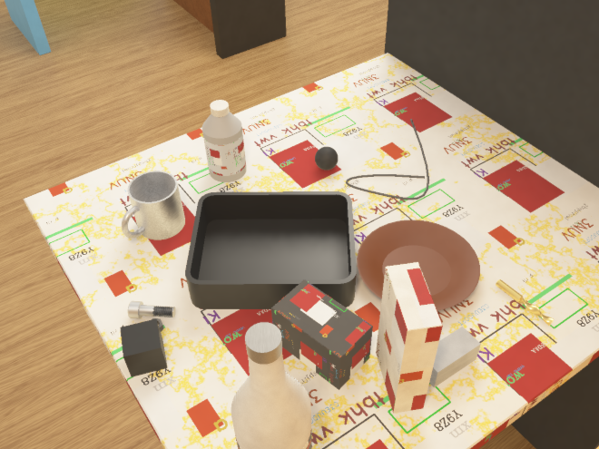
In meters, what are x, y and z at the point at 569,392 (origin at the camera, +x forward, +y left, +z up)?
(1.372, -0.589, -0.366)

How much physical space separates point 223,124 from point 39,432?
1.073m

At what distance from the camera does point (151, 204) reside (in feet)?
3.155

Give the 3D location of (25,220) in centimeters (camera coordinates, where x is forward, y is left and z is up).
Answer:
(219.9, 94.7, 1.2)

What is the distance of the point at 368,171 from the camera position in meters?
1.124

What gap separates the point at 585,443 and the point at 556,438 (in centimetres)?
9.1

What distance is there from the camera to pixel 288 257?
98.0cm

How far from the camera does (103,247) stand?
1.008m

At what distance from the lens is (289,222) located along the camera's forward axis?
3.390ft

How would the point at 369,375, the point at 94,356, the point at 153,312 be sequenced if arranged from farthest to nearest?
1. the point at 94,356
2. the point at 153,312
3. the point at 369,375

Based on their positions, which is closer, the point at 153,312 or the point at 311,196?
the point at 153,312

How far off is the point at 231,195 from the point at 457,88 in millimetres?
548

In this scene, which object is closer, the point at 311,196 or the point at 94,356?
the point at 311,196

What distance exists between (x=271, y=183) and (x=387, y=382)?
437 mm

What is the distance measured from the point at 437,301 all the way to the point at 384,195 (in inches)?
9.56

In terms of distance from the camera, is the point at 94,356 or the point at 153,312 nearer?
the point at 153,312

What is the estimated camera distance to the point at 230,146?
1060 mm

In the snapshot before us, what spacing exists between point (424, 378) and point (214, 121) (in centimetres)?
54.3

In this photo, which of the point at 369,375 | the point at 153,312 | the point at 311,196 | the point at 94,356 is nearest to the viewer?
the point at 369,375

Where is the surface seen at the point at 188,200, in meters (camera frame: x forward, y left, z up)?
(1.082, 0.190, 0.042)

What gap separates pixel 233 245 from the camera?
100.0 centimetres

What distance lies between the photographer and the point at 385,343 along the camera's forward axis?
78.6 cm

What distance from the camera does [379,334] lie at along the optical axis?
0.813 meters
